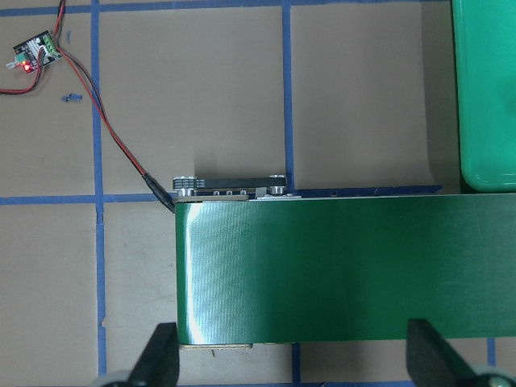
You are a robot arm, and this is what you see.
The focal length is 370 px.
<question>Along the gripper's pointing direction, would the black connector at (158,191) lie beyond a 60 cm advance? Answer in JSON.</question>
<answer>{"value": false}</answer>
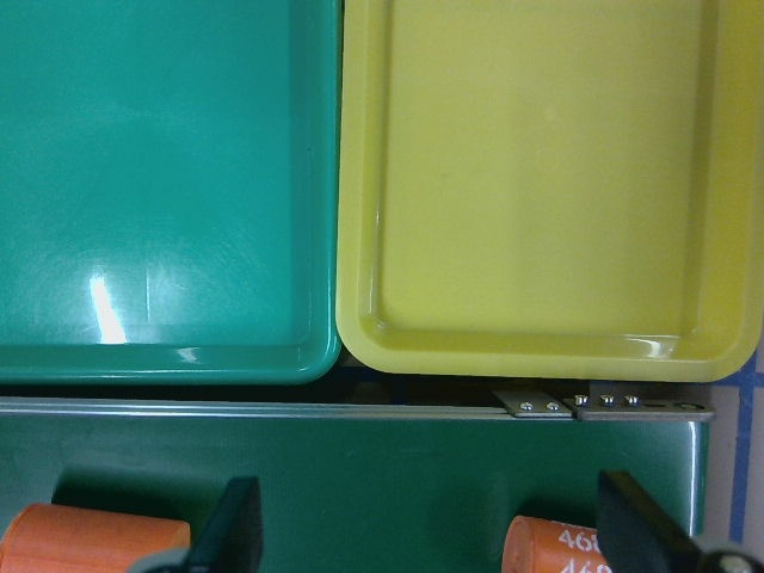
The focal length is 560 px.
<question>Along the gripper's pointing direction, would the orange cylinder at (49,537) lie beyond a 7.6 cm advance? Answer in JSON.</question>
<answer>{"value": true}</answer>
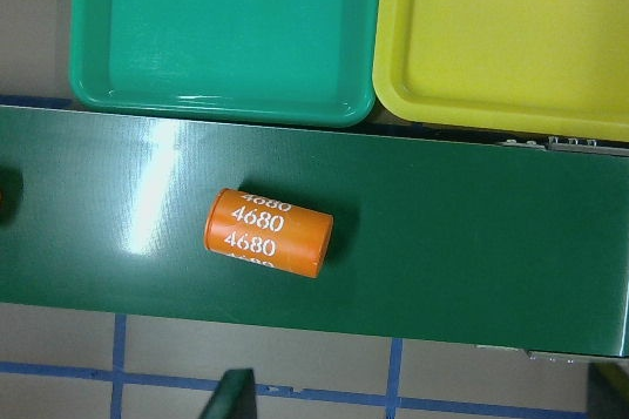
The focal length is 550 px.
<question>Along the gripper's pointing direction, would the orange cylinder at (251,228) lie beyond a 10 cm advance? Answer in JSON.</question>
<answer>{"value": true}</answer>
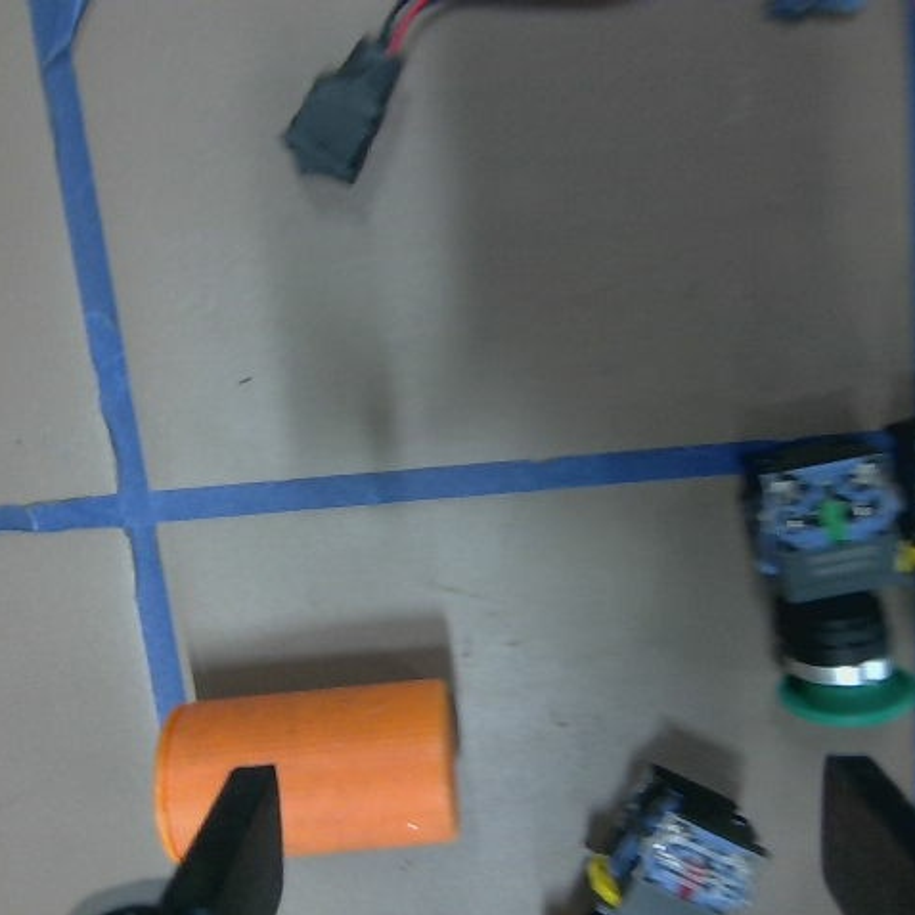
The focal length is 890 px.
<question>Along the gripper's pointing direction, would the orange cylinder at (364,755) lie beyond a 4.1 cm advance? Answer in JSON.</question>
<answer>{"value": true}</answer>
